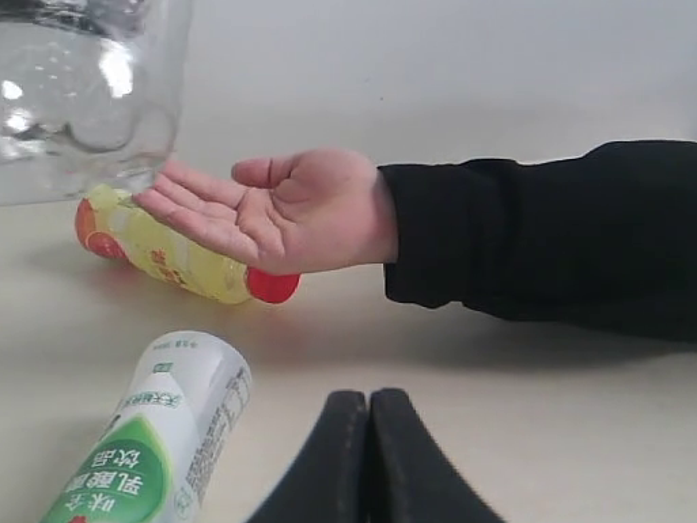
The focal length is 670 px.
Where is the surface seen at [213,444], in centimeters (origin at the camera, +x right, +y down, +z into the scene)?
(-5.7, 7.8, 28.9)

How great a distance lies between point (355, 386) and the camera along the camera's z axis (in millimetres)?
415

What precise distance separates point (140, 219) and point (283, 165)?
6.99 inches

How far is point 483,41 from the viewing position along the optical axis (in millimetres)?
630

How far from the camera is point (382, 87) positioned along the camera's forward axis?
647mm

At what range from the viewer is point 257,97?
64.2 cm

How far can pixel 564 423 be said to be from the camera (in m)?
0.379

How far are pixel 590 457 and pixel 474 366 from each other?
91 mm

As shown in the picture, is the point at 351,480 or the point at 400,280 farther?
the point at 400,280

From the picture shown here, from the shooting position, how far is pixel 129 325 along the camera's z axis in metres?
0.486

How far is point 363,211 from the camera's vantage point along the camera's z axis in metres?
0.360

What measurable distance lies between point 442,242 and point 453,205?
0.021 m

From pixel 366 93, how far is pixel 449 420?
0.368 meters

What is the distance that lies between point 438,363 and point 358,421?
335 millimetres

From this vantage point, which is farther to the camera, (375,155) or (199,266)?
(375,155)

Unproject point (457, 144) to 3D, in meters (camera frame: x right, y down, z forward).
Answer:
(0.112, -0.120, 0.686)

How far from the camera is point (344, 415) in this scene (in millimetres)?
105

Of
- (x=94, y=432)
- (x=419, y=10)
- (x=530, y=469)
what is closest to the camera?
(x=530, y=469)

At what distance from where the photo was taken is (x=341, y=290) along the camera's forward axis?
510mm

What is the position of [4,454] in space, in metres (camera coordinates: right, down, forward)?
(-0.193, 0.108, 0.385)

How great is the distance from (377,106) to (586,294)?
345 mm

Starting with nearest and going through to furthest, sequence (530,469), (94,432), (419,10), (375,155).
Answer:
(530,469) → (94,432) → (419,10) → (375,155)
